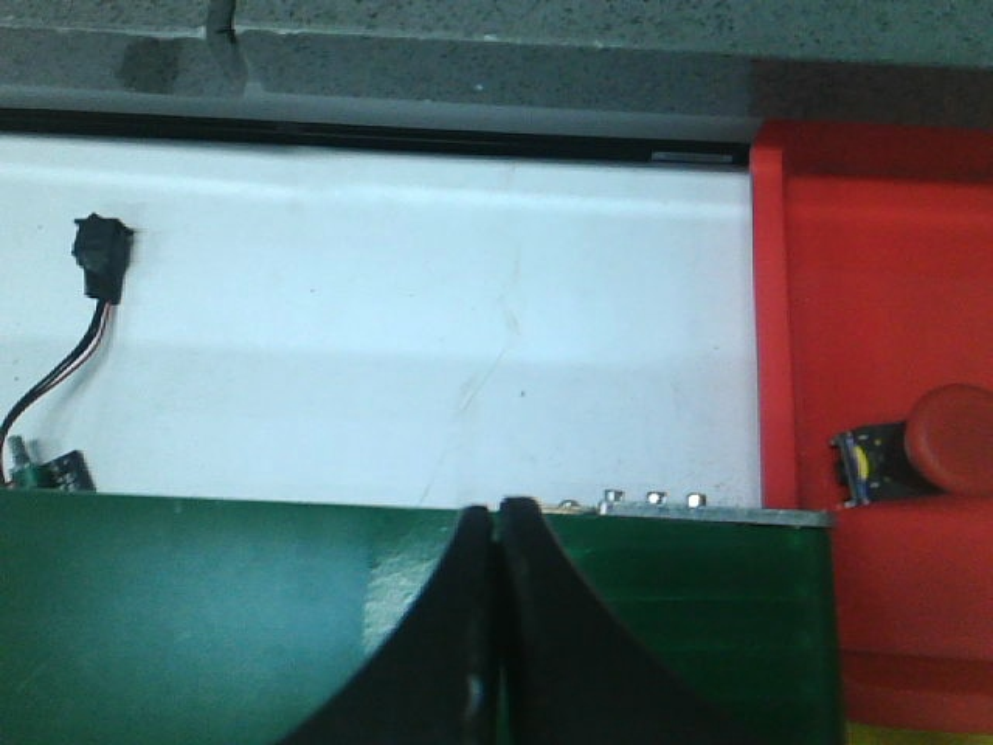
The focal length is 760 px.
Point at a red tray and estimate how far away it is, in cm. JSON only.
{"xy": [874, 216], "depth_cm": 34.1}
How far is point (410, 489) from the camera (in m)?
0.32
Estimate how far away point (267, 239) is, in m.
0.35
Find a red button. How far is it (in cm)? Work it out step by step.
Position in the image: (950, 426)
Endpoints: (948, 385), (948, 491)
Span in the image = 491 - 385 = 106 px
Physical span ~ 3.3 cm
Depth = focal length * physical span / span in the image = 760 * 3.3 / 106 = 23.7 cm
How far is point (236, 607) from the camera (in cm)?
24.2
